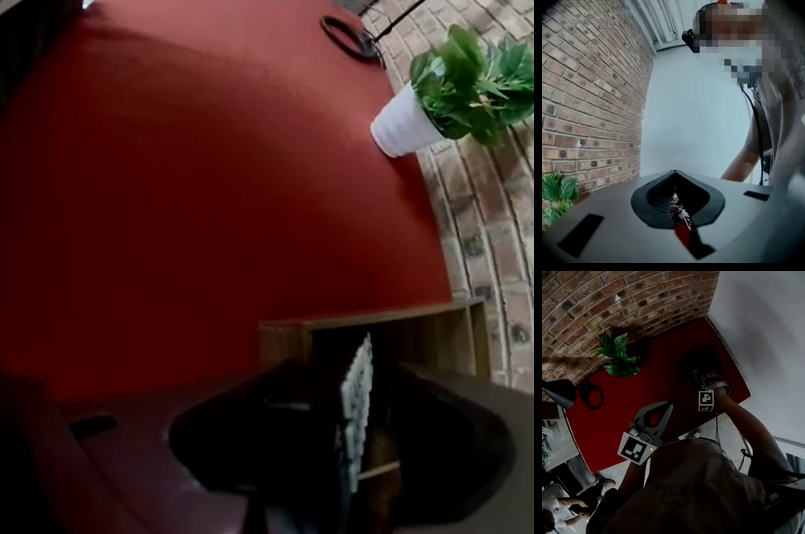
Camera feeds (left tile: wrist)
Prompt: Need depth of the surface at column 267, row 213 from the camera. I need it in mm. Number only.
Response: 209

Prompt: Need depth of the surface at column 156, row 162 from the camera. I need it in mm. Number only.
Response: 176

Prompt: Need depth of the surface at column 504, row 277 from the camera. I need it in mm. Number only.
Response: 245

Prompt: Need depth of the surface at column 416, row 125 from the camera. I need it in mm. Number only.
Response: 229

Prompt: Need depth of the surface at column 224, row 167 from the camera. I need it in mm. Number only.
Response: 199

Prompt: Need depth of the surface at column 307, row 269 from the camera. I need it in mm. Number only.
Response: 216

